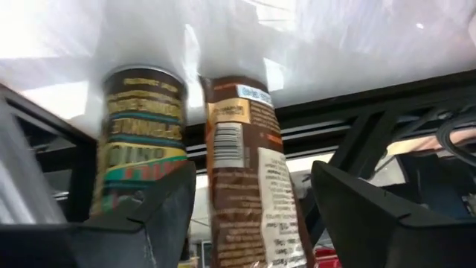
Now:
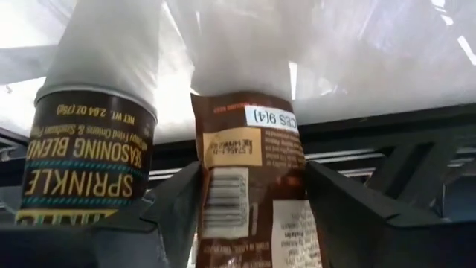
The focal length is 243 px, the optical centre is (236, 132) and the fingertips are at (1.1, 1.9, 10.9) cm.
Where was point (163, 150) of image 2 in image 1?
[189, 129]
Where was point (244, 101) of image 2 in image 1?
[236, 82]
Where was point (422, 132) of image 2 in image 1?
[375, 105]
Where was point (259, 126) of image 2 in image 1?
[247, 98]
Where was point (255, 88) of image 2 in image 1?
[243, 74]
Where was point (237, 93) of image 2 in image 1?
[231, 77]
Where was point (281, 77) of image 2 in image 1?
[260, 67]
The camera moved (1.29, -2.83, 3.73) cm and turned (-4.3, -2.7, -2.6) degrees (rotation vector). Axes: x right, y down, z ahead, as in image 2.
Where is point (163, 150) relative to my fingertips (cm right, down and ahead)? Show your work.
In image 1: (189, 129)
Lens distortion: small
Without the rotation = (189, 129) rotated by (4.3, 2.7, 2.6) degrees = (201, 109)
Shift in y = 109 − 150 = -41 px
Pixels from centre = 109 − 132 = -23 px
Depth = (focal length × move down − pixels from centre × move ahead) / shift = (243 × (-2.83) − (-23) × 3.73) / (-41) = (-687.69 − (-85.79)) / (-41) = -601.9 / (-41) = 14.7 cm
Right of the camera = (x − centre x) × depth / focal length = (163 − 236) × 14.7 / 243 = -4.4 cm
Down from the camera = (y − centre y) × depth / focal length = (150 − 132) × 14.7 / 243 = 1.1 cm
Offset = (right, down, depth) − fingertips = (-4.4, 1.1, 14.7) − (1.1, 1.9, 10.9) = (-5.5, -0.8, 3.8) cm
Would the fingertips close on that exact spot? no
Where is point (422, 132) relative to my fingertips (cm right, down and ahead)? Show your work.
In image 1: (375, 105)
Lens distortion: small
Without the rotation = (375, 105) rotated by (4.3, 2.7, 2.6) degrees = (394, 92)
Shift in y = 92 − 132 = -40 px
Pixels from centre = 92 − 132 = -40 px
Depth = (focal length × move down − pixels from centre × move ahead) / shift = (243 × (-2.83) − (-40) × 3.73) / (-40) = (-687.69 − (-149.2)) / (-40) = -538.49 / (-40) = 13.5 cm
Right of the camera ≈ 10.5 cm
Down from the camera ≈ 0.0 cm
Offset = (right, down, depth) − fingertips = (10.5, 0.0, 13.5) − (1.1, 1.9, 10.9) = (9.4, -1.9, 2.6) cm
Would the fingertips close on that exact spot? no
